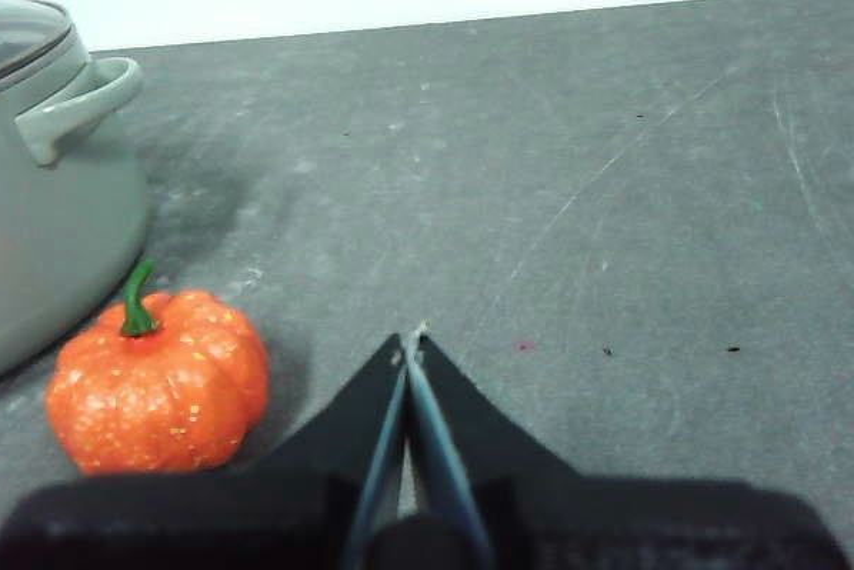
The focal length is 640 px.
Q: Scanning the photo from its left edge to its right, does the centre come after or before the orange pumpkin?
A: after
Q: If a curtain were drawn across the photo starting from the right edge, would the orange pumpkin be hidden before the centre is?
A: no
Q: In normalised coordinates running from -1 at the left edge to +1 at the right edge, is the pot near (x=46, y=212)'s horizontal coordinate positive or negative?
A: negative
